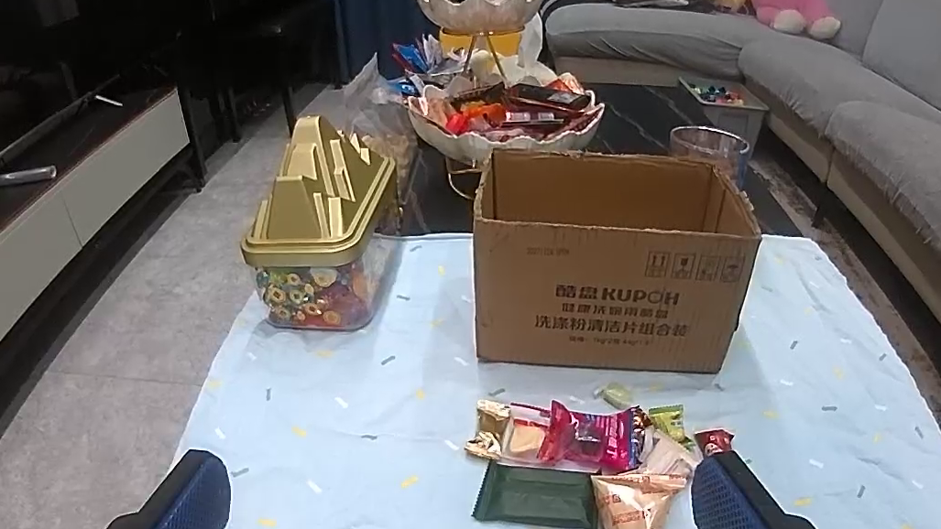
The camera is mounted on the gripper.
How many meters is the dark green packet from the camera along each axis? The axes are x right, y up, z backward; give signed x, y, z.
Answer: 0.063, -0.148, -0.391
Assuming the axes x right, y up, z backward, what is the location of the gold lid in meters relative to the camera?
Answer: -0.126, 0.106, -0.534
